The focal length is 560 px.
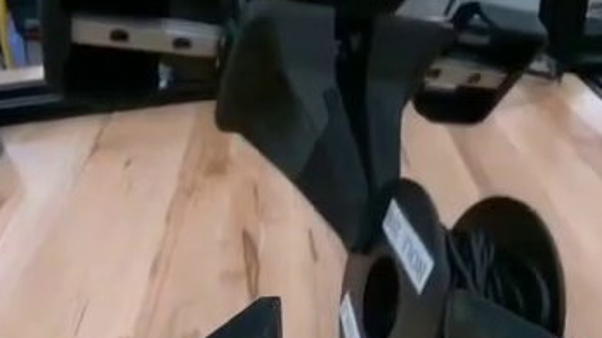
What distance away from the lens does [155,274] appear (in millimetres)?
360

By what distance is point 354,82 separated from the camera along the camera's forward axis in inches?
7.81

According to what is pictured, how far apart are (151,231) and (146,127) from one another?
18.5 centimetres

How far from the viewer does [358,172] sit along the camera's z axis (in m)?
0.18

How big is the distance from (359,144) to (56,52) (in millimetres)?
102

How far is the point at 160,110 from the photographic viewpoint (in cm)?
59.3

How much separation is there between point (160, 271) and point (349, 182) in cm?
22.6

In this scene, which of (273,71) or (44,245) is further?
(44,245)

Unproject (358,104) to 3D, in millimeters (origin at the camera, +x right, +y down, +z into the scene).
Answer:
(20, -21, 193)

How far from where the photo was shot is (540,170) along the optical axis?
1.347 feet

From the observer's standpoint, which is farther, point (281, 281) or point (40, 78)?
point (40, 78)

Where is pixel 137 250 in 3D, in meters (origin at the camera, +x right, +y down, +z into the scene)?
(-0.111, 0.056, 0.385)

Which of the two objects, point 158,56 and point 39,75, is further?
point 39,75

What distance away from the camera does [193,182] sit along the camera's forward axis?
457 millimetres

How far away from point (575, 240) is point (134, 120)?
1.389 feet

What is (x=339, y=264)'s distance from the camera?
347 mm

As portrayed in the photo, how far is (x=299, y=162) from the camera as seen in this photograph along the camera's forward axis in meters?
0.19

